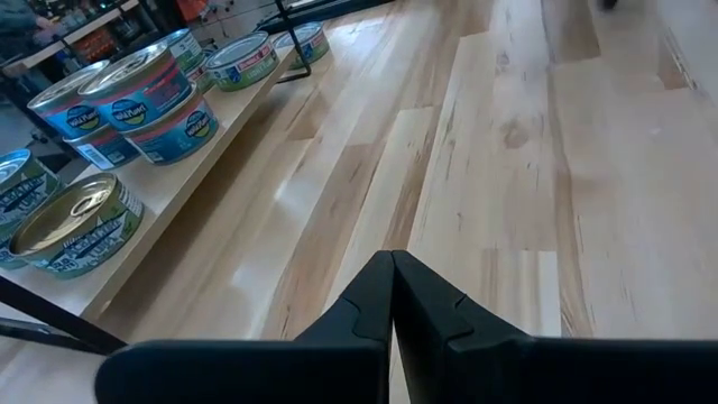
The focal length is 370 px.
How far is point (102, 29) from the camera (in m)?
3.119
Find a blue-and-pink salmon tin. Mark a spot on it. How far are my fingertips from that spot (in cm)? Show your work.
Where the fingertips would meet: pixel (395, 269), depth ≈ 11.0 cm
Blue-and-pink salmon tin: pixel (140, 88), depth ≈ 30.2 cm
Ahead = object depth - fingertip depth = 30.2 - 11.0 = 19.2 cm
Right of the fingertips ≈ -19.5 cm
Down from the fingertips ≈ -11.8 cm
Total distance = sqrt(ahead^2 + right^2 + down^2) = sqrt(19.2^2 + (-19.5)^2 + (-11.8)^2) = 29.8 cm
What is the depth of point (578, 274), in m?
0.189
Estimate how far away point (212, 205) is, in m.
0.358
